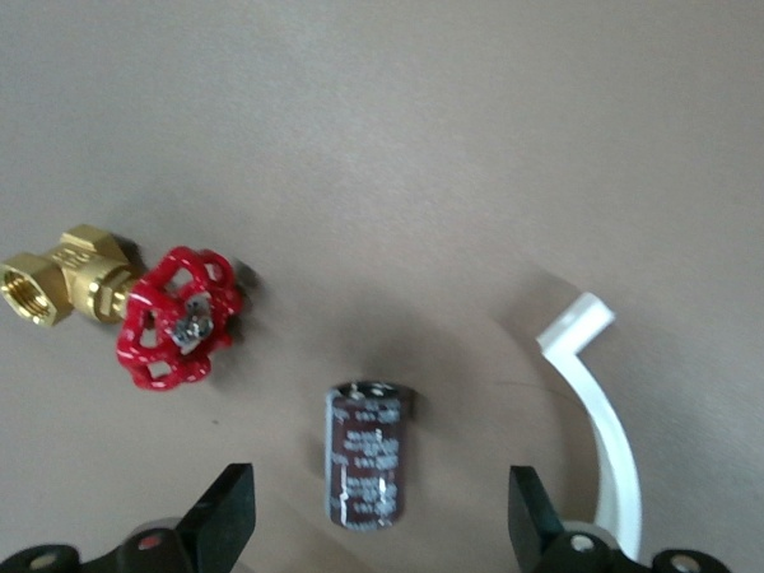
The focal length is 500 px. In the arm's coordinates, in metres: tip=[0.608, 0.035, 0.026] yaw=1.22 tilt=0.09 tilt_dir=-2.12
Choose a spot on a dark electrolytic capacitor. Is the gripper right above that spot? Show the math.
Dark electrolytic capacitor: at (368, 455)
Spot straight below the gripper: (383, 490)
Gap right in the picture ≈ -0.005 m
Gap up in the picture ≈ 0.013 m
Picture right, in the arm's axes = (cos(yaw), sin(yaw)) = (cos(1.22), sin(1.22)) = (0.344, 0.939)
Picture up, in the arm's axes = (-sin(yaw), cos(yaw)) = (-0.939, 0.344)
Move = gap right × picture right + gap up × picture up = -0.005 × (0.344, 0.939) + 0.013 × (-0.939, 0.344) = (-0.014, 0.000) m
Goal = tip + move = (0.608, 0.035) + (-0.014, 0.000) = (0.594, 0.035) m
Distance to move = √((-0.014)² + 0.000²) = 0.014 m
Lined up (within 0.02 m)? 0.014 < 0.02, so yes
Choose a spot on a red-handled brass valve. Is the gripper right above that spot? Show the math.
Red-handled brass valve: at (173, 318)
Spot straight below the gripper: (383, 490)
Gap right in the picture ≈ -0.061 m
Gap up in the picture ≈ 0.062 m
Picture right, in the arm's axes = (cos(yaw), sin(yaw)) = (cos(1.22), sin(1.22)) = (0.344, 0.939)
Picture up, in the arm's axes = (-sin(yaw), cos(yaw)) = (-0.939, 0.344)
Move = gap right × picture right + gap up × picture up = -0.061 × (0.344, 0.939) + 0.062 × (-0.939, 0.344) = (-0.079, -0.036) m
Goal = tip + move = (0.608, 0.035) + (-0.079, -0.036) = (0.529, -0.001) m
Distance to move = √((-0.079)² + (-0.036)²) = 0.087 m
Lined up (within 0.02 m)? 0.087 ≥ 0.02, so no
